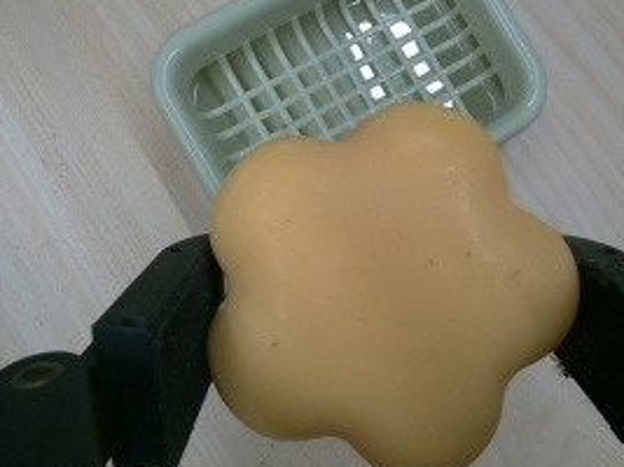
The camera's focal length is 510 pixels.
Along the viewing direction, how far away is the orange flower-shaped soap at (389, 307)? Relative to the camera, the orange flower-shaped soap at (389, 307) sits at a depth of 0.074 m.
Tell me if the surface at (473, 162) is nearer to the camera than 0.14 m. Yes or no? Yes.
Is it more than 0.04 m from the camera to the surface at (293, 229)? Yes or no? Yes.
Is the surface at (227, 367) further away from the camera than the surface at (267, 444)? Yes or no? No.
Guess how far the surface at (293, 248) is from the lens. As far as I can tell, the surface at (293, 248) is 0.076 m from the camera.
